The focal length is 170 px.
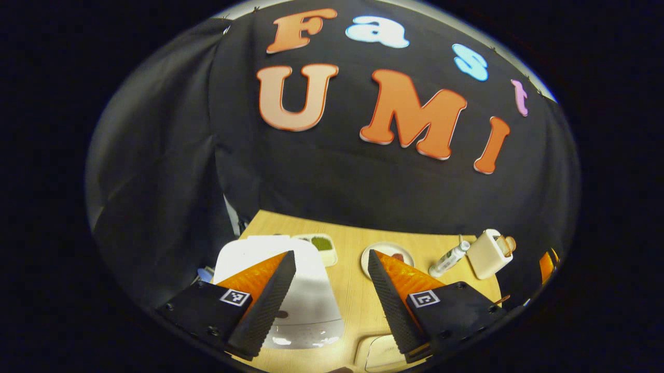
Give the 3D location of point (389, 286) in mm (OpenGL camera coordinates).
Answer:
(38, -73, -87)

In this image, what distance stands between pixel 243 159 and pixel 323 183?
1.436ft

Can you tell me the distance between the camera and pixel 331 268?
48.4 cm

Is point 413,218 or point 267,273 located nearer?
point 267,273

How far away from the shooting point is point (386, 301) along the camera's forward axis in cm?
8.3

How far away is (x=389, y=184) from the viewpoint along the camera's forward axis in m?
0.616

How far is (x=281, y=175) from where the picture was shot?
71.5 cm

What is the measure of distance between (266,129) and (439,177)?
732 mm

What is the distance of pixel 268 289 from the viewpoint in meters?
0.082

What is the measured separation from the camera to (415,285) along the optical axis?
81mm

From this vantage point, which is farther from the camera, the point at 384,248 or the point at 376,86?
the point at 384,248

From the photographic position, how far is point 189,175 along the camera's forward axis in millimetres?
548

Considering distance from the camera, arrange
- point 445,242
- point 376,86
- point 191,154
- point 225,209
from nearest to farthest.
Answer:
point 376,86 < point 191,154 < point 445,242 < point 225,209

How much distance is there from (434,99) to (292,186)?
0.697 m

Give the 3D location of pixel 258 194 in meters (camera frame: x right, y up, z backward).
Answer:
(-0.420, -0.035, -0.882)

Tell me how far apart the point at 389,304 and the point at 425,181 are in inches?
23.95

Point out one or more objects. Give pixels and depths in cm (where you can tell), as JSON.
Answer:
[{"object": "white rice cooker", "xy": [306, 305]}, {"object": "small plate", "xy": [387, 249], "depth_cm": 55.1}]

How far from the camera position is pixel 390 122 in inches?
18.64
